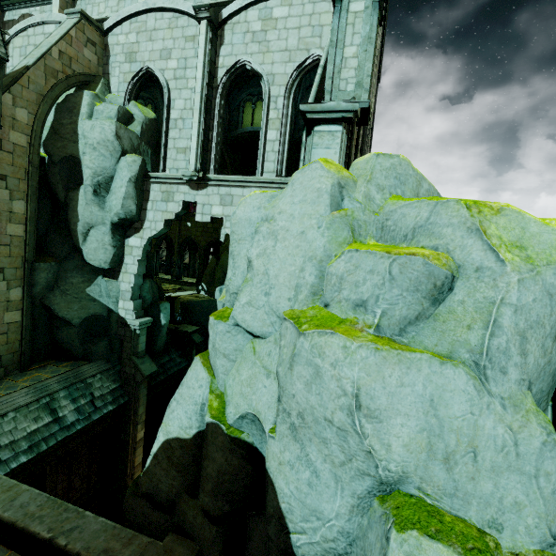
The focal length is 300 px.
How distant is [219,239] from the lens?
3001 centimetres

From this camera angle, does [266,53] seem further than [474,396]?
Yes

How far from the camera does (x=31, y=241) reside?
11642 mm

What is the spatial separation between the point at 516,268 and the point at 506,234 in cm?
60

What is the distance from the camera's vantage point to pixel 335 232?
528cm

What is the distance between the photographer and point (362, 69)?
6.13 metres

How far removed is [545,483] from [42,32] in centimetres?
2289

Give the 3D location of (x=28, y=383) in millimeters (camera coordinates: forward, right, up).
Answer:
(11230, -9245, -3909)

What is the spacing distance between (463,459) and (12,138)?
1529 cm

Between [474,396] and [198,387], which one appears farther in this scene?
[198,387]

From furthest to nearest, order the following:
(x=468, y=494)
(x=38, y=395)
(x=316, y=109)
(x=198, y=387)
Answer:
(x=38, y=395)
(x=198, y=387)
(x=316, y=109)
(x=468, y=494)

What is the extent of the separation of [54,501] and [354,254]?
807 cm

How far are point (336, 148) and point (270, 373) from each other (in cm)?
464

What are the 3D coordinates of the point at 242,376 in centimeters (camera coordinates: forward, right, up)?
(604, -70, -195)

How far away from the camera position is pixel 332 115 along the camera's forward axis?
6.05m

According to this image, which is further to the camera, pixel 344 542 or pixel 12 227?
pixel 12 227

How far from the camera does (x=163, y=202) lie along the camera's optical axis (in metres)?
12.8

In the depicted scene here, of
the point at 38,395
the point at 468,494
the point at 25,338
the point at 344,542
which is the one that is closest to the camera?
the point at 468,494

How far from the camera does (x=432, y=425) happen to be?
3.48 metres

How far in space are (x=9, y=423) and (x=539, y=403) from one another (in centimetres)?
1385

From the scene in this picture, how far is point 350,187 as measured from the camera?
560 centimetres

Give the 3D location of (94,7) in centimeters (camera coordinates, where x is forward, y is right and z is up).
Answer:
(1730, -1079, 1587)

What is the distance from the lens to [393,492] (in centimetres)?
350
